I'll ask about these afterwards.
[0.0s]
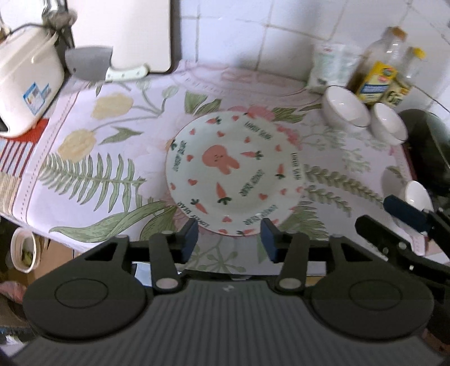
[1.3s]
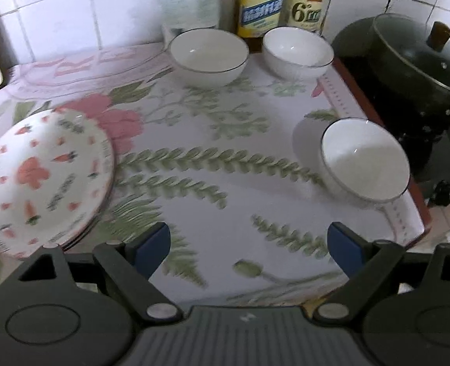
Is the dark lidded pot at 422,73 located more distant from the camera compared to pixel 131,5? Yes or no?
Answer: No.
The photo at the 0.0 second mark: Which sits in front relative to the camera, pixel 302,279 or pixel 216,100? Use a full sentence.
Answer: Between pixel 302,279 and pixel 216,100, the one closer to the camera is pixel 302,279.
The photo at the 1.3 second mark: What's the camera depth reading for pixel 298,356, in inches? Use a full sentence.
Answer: Measured from the camera, pixel 298,356 is 1.9 inches away.
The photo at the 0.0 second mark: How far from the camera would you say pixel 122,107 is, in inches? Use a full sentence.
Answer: Relative to the camera, pixel 122,107 sits at a depth of 15.1 inches.
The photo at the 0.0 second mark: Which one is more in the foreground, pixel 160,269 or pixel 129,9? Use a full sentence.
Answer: For pixel 160,269 versus pixel 129,9, closer to the camera is pixel 160,269.
